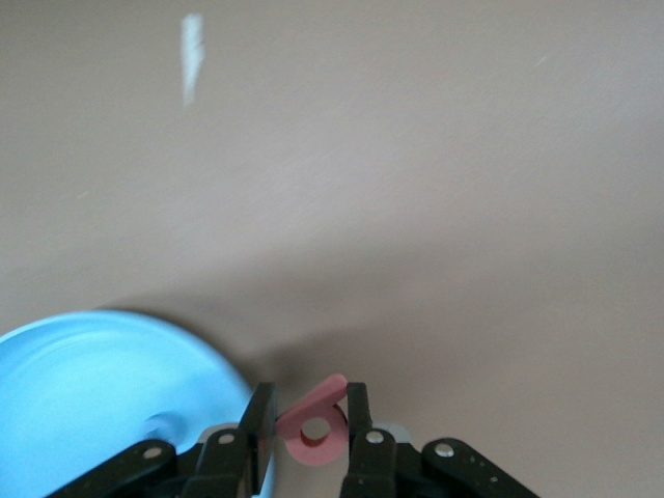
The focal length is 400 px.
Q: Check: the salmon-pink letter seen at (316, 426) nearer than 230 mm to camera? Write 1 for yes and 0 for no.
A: 1
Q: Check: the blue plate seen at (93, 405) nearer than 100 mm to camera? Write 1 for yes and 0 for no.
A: 0
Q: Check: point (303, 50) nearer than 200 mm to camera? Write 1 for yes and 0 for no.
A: 0
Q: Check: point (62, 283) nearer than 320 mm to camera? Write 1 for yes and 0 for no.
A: 1
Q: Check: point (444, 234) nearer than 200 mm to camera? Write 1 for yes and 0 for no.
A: 0
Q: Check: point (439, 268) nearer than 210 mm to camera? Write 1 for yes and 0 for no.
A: 0
